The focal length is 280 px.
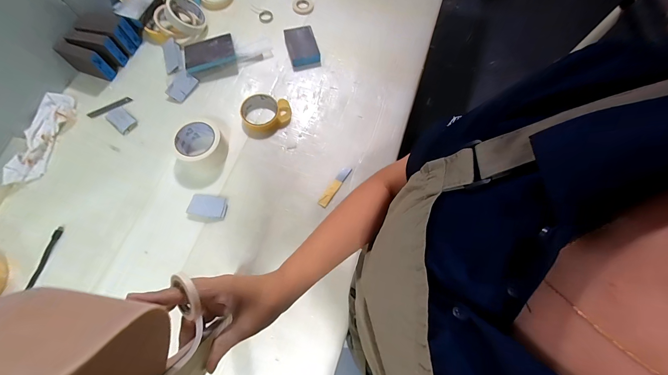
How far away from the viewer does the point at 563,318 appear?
0.488 feet

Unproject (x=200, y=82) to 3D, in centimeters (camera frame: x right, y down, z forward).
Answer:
(-31.7, -25.0, 67.5)

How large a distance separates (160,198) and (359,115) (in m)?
0.463

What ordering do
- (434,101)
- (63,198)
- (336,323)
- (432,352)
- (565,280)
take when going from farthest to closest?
(434,101), (63,198), (336,323), (432,352), (565,280)

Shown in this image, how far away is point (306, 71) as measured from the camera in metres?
0.690

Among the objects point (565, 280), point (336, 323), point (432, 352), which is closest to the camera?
point (565, 280)

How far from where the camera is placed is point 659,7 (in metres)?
0.540

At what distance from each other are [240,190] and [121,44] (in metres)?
0.478

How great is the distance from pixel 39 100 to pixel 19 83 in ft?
0.144

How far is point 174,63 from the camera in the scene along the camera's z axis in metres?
0.690

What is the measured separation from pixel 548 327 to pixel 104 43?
901mm

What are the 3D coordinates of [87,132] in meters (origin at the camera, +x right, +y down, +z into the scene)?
(-0.546, -0.123, 0.628)

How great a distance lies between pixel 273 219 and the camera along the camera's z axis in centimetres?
56.7

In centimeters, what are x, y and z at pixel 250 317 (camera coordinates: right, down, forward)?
(-8.5, 13.2, 28.7)

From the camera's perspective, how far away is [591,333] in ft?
0.450

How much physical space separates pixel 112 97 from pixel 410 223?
2.495 ft

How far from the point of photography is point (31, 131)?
61.8 centimetres

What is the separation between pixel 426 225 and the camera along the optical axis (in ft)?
0.703

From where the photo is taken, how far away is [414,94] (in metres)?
0.647

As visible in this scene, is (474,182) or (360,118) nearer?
(474,182)

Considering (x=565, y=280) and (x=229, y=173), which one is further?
(x=229, y=173)

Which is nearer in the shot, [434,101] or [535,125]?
[535,125]

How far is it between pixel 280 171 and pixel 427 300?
454 millimetres
